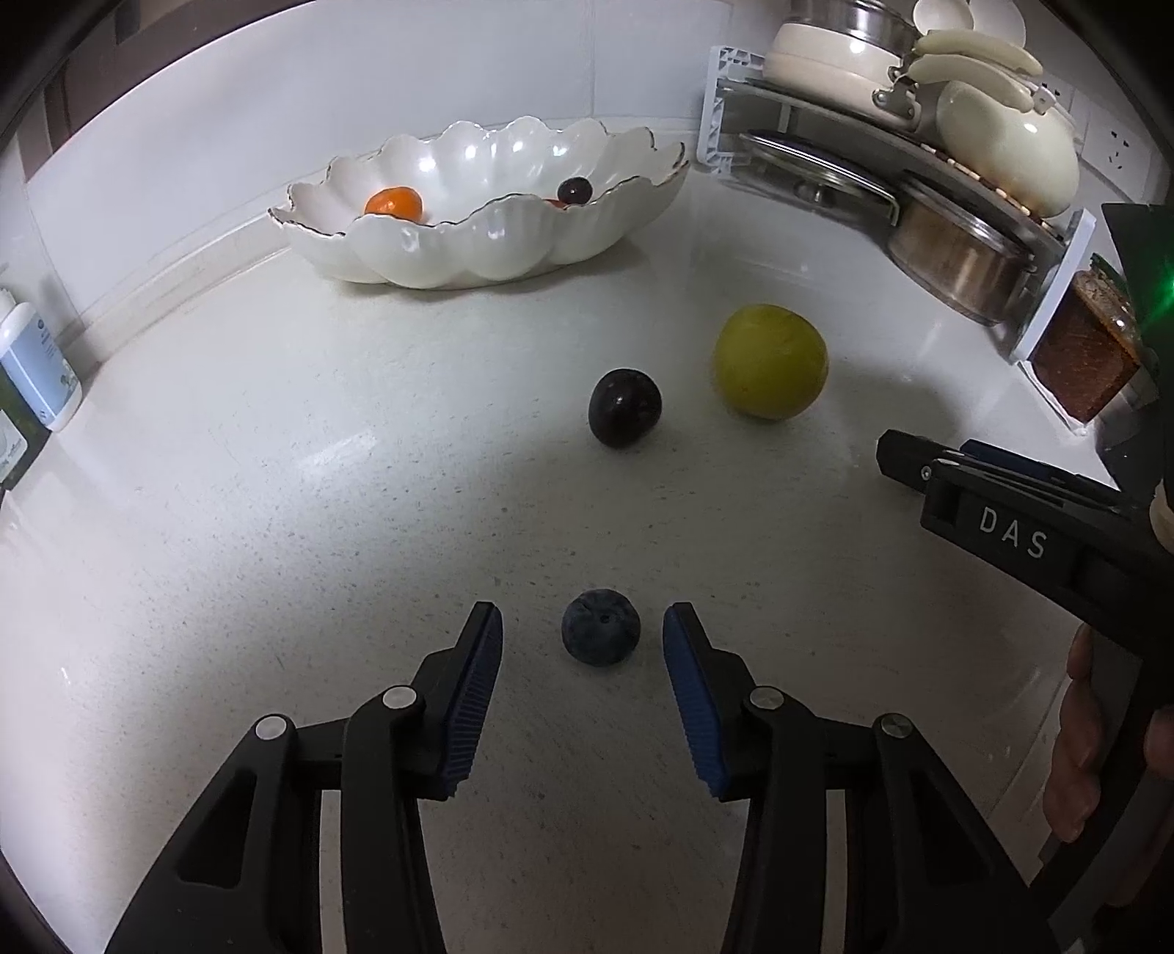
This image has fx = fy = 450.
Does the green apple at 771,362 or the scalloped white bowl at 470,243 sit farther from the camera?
The scalloped white bowl.
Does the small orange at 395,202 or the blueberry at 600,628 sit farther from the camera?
The small orange.
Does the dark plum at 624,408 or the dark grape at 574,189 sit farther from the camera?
The dark grape.
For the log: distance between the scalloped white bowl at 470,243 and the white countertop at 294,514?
14.2 cm.
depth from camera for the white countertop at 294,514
15.5 cm.
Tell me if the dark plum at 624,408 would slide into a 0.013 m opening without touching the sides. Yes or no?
No.
